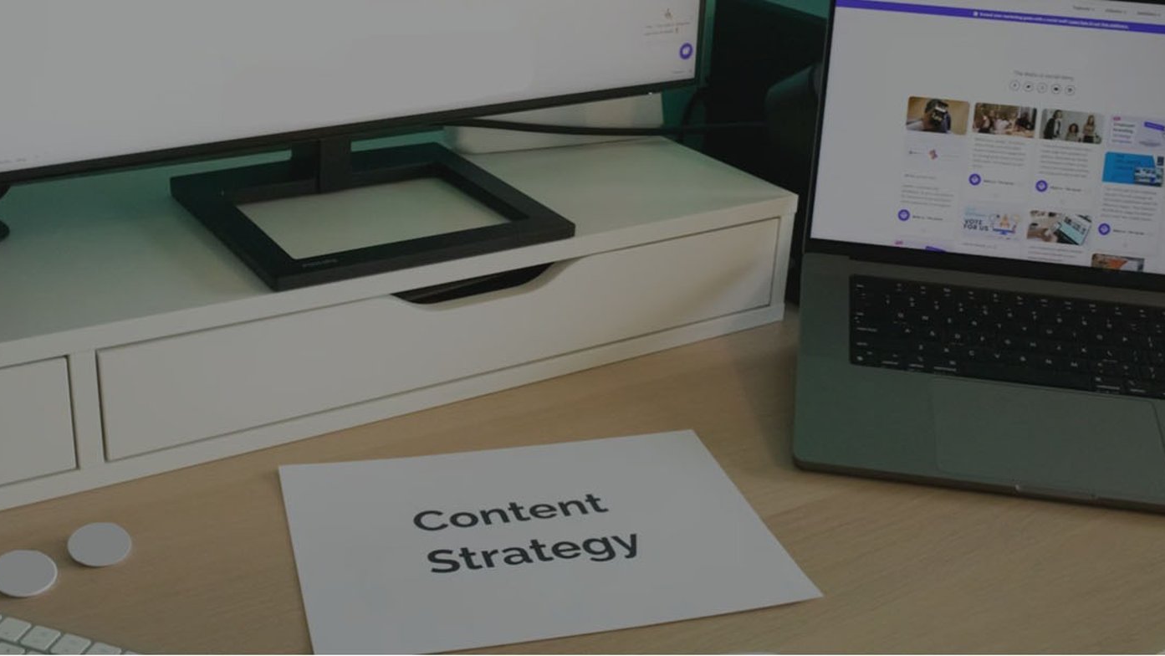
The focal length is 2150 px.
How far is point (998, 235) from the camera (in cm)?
162.3
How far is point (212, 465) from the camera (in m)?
1.462
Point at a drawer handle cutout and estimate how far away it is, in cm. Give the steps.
Location: (472, 286)
Edge pixels: (397, 298), (553, 266)
Size in pixels = sqrt((553 - 397)**2 + (298 - 266)**2) = 159 px
Real size ~ 11.8 cm
Distance from the camera = focal length * real size / size in pixels = 2150 * 11.8 / 159 = 159.6 cm
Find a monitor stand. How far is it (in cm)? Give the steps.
Location: (355, 174)
Edge pixels: (172, 193), (570, 222)
Size in pixels = sqrt((570 - 172)**2 + (222 - 193)**2) = 399 px
Real size ~ 29.3 cm
Distance from the camera = focal length * real size / size in pixels = 2150 * 29.3 / 399 = 157.9 cm
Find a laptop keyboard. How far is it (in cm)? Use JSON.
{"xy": [1034, 341], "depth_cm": 157.1}
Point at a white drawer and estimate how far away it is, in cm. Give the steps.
Location: (421, 341)
Edge pixels: (103, 404), (773, 264)
Size in pixels = sqrt((773 - 103)**2 + (404 - 264)**2) = 684 px
Real size ~ 47.9 cm
Distance from the camera = focal length * real size / size in pixels = 2150 * 47.9 / 684 = 150.6 cm
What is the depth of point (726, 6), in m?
1.870
